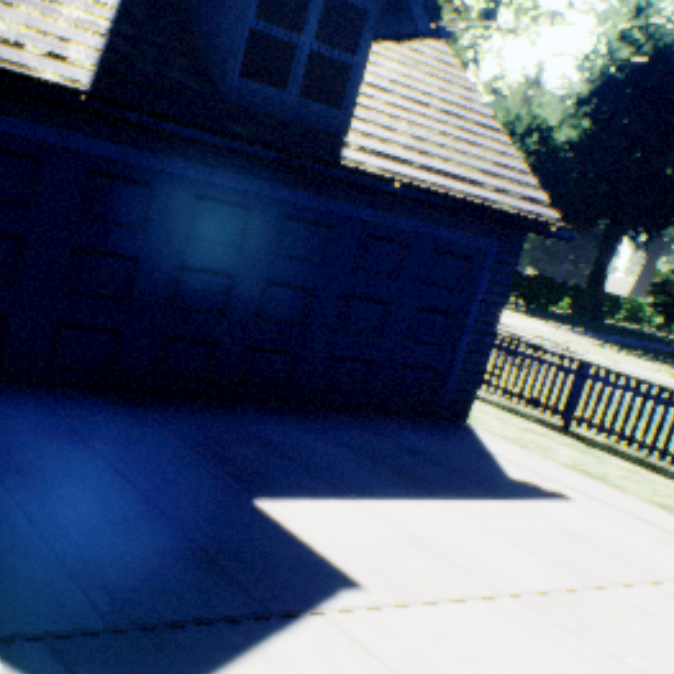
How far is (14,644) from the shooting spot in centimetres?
434

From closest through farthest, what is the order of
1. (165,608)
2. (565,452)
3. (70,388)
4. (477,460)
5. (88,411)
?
(165,608)
(88,411)
(70,388)
(477,460)
(565,452)

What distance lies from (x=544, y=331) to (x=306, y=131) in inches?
1295

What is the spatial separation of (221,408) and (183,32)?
4.97m

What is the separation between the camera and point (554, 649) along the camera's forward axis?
6.58 meters

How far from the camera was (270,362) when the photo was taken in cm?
1158

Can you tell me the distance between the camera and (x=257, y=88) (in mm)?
10424

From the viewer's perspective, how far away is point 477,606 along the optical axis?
7.00 metres

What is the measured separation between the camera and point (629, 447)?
52.1 feet

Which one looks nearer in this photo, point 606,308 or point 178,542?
point 178,542

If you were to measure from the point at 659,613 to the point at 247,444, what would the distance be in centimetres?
428

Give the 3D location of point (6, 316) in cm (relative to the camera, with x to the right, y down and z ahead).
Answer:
(-379, -24, 885)

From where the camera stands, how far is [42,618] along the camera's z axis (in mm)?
4678

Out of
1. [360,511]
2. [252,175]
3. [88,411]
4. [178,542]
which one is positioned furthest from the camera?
[252,175]

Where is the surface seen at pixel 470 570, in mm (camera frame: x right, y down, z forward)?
(1109, 2084, 7749)

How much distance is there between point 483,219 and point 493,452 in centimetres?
344

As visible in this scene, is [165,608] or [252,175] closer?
[165,608]

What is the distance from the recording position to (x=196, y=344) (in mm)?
10676

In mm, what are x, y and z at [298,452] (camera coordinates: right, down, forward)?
(-514, 1366, 9854)

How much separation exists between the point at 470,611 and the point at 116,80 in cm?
649

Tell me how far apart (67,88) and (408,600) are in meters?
6.05

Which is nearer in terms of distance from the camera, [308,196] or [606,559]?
[606,559]

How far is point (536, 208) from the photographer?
14.1 m
